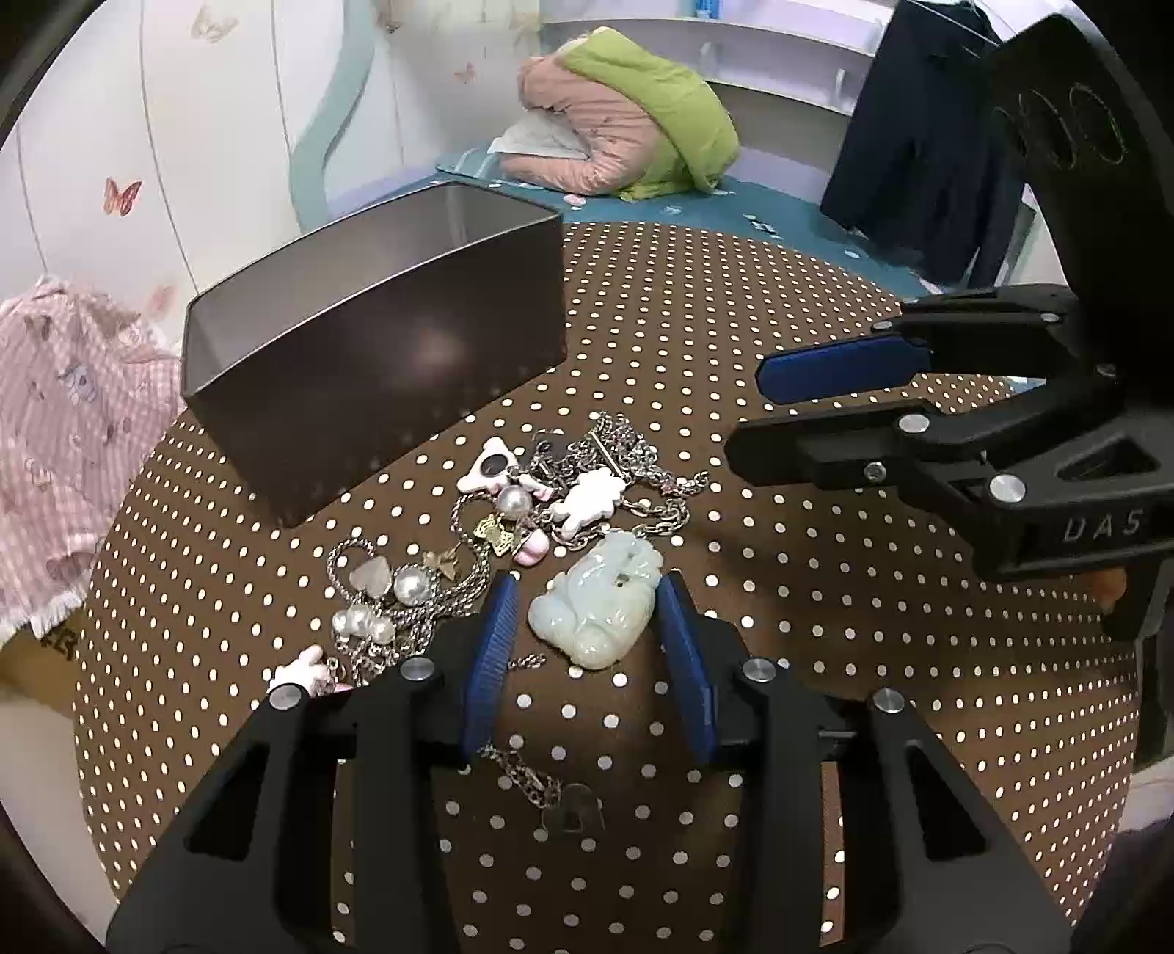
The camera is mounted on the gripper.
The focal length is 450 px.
### Determine the 3D coordinates of the jade pendant in the camera frame, defined as x right, y down, z forward, and express them in centimeters.
(0.3, 3.6, 11.6)

